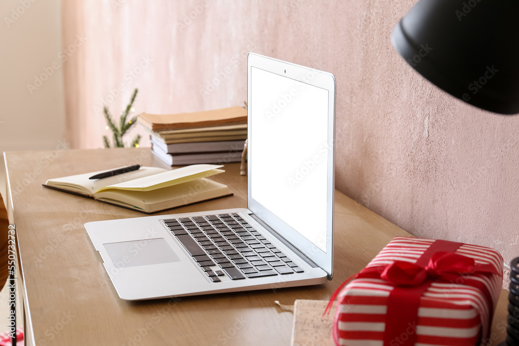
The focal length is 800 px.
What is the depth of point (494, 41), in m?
0.621
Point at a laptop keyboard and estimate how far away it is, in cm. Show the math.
Location: (230, 247)
Edges: (162, 221), (301, 272)
Apparent size = √((301 − 162)² + (272 − 221)²) = 148 px
Actual size ≈ 16.5 cm
Depth = focal length × actual size / apparent size = 800 × 16.5 / 148 = 89.2 cm
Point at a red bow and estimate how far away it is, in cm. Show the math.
Location: (419, 274)
Edges: (332, 294), (491, 265)
Apparent size = √((491 − 332)² + (294 − 265)²) = 162 px
Actual size ≈ 14.2 cm
Depth = focal length × actual size / apparent size = 800 × 14.2 / 162 = 70.1 cm
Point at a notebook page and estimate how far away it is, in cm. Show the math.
Location: (166, 178)
Edges: (95, 192), (221, 166)
Apparent size = √((221 − 95)² + (192 − 166)²) = 129 px
Actual size ≈ 17.4 cm
Depth = focal length × actual size / apparent size = 800 × 17.4 / 129 = 107.9 cm
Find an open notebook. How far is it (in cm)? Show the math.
Location: (148, 188)
Edges: (43, 184), (226, 186)
Apparent size = √((226 − 43)² + (186 − 184)²) = 183 px
Actual size ≈ 24.6 cm
Depth = focal length × actual size / apparent size = 800 × 24.6 / 183 = 107.5 cm
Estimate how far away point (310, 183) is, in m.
0.857
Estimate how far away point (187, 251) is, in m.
0.879
